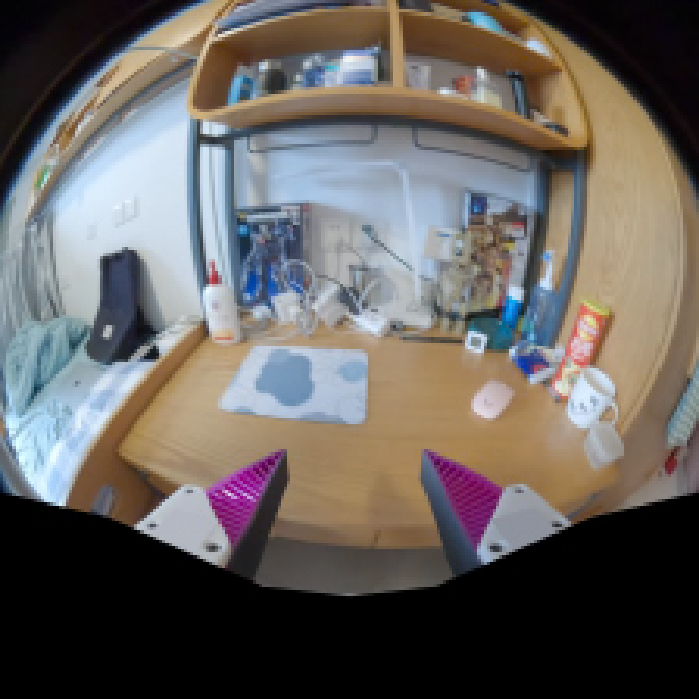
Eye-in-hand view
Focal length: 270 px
Prompt: Distance of pixel (301, 394) from the lens? (Unit: cm) Roughly is fine. Digits only.
Response: 41

Prompt: What depth would a depth sensor at the camera report for pixel (425, 248)? (Unit: cm) Roughly is fine. Digits only.
Response: 62

Prompt: Tell me the distance between pixel (301, 394) and pixel (525, 298). (Unit: cm) Roughly is fine. Digits only.
Response: 60

Prompt: Quick one: depth of pixel (547, 357)? (Unit: cm) Roughly is fine. Digits only.
Response: 46

Prompt: In this image, is pixel (566, 472) over 10 centimeters away from the camera? Reply YES or NO.
Response: YES.

Prompt: How far are pixel (569, 363) and pixel (547, 357) from each other? (Unit: cm) Roughly is fine. Digits only.
Response: 11

Prompt: Need depth of pixel (528, 316) from the camera. (Unit: cm) Roughly is fine. Digits only.
Response: 55

